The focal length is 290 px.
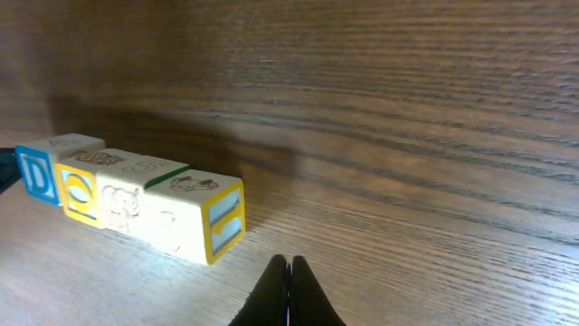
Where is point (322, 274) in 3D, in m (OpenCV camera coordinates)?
(0.016, 0.051, 0.134)

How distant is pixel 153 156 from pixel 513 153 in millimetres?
158

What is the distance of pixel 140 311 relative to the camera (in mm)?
208

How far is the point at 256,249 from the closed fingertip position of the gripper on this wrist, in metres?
0.05

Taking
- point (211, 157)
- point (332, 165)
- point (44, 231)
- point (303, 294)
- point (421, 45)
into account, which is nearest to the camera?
point (303, 294)

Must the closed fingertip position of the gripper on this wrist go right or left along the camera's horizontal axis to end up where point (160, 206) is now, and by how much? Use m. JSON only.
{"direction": "left", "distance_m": 0.051}

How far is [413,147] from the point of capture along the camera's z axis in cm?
10.3

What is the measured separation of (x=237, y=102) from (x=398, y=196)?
0.250 ft

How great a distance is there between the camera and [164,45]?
0.14m

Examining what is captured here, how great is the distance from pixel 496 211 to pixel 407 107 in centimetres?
4.6

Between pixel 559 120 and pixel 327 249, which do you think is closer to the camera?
pixel 559 120

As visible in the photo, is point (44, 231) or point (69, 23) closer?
point (69, 23)

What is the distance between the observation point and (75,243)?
21.9 cm

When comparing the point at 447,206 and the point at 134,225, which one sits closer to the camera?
the point at 447,206

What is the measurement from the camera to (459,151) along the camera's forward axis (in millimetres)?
97

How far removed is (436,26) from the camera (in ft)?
0.30

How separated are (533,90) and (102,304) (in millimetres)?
292

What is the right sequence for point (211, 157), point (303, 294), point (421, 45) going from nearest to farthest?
point (303, 294), point (421, 45), point (211, 157)

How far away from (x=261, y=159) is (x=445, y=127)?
0.238 ft

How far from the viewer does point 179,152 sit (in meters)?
0.15

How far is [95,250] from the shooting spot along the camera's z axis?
0.21m

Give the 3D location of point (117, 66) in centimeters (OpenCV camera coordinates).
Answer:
(-8.8, -4.9, 15.1)

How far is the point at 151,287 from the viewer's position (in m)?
0.19

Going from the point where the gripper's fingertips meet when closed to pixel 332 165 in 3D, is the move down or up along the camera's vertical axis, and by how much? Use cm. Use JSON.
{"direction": "up", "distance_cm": 3.4}

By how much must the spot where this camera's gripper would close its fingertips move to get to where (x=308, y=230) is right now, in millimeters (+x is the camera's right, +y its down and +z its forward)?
(10, -5, 36)

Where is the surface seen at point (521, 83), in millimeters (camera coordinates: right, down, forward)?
(69, -23, 86)

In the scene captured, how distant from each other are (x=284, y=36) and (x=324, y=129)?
3.8 centimetres
